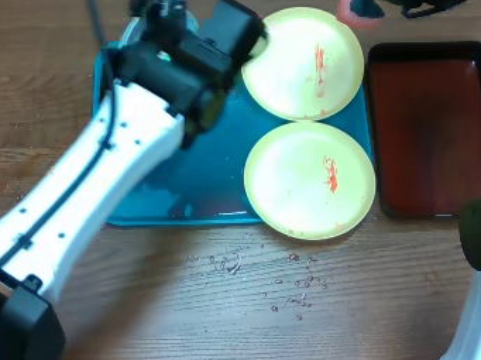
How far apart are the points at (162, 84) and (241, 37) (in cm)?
12.5
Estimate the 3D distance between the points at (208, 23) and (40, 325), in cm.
30.5
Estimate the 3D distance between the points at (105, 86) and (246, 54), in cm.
15.1
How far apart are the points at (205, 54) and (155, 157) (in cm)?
11.7
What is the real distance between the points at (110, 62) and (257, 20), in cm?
15.6
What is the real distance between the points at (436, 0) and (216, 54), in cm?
25.9
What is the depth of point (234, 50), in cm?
59.8
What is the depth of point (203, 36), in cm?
58.1
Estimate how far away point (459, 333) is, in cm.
65.0
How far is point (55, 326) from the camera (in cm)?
45.1
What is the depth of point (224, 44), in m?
0.577
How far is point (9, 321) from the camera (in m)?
0.415
